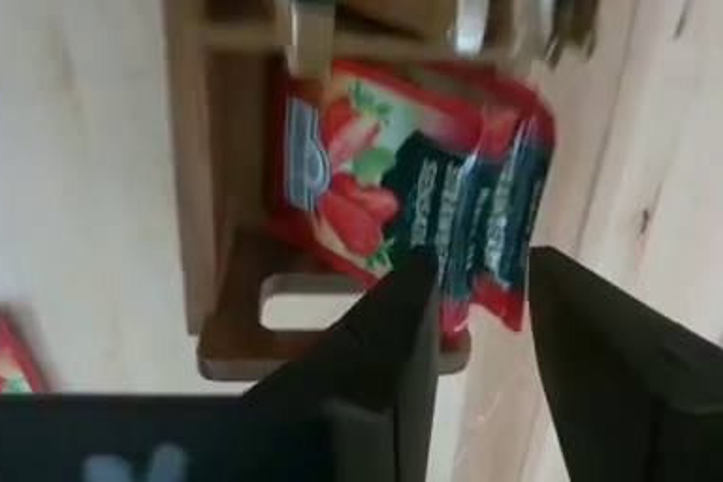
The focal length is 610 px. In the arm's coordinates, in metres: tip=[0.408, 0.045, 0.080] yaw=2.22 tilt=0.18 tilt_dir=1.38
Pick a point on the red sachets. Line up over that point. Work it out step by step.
Red sachets: at (385, 177)
Going straight down, the gripper lands at: (456, 177)
Gap right in the picture ≈ -0.016 m
Gap up in the picture ≈ -0.006 m
Picture right, in the arm's axes = (cos(yaw), sin(yaw)) = (cos(2.22), sin(2.22)) = (-0.605, 0.797)
Picture up, in the arm's axes = (-sin(yaw), cos(yaw)) = (-0.797, -0.605)
Move = gap right · picture right + gap up · picture up = -0.016 · (-0.605, 0.797) + (-0.006) · (-0.797, -0.605) = (0.014, -0.009) m
Goal = tip + move = (0.408, 0.045) + (0.014, -0.009) = (0.422, 0.036) m
Distance to move = √(0.014² + (-0.009)²) = 0.017 m
Lined up before moving (within 0.02 m)? 0.017 < 0.02, so yes
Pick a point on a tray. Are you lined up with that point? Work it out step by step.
Tray: at (228, 337)
Going straight down, the gripper lands at: (456, 177)
Gap right in the picture ≈ -0.057 m
Gap up in the picture ≈ -0.043 m
Picture right, in the arm's axes = (cos(yaw), sin(yaw)) = (cos(2.22), sin(2.22)) = (-0.605, 0.797)
Picture up, in the arm's axes = (-sin(yaw), cos(yaw)) = (-0.797, -0.605)
Move = gap right · picture right + gap up · picture up = -0.057 · (-0.605, 0.797) + (-0.043) · (-0.797, -0.605) = (0.069, -0.019) m
Goal = tip + move = (0.408, 0.045) + (0.069, -0.019) = (0.477, 0.026) m
Distance to move = √(0.069² + (-0.019)²) = 0.072 m
Lined up (within 0.02 m)? 0.072 ≥ 0.02, so no
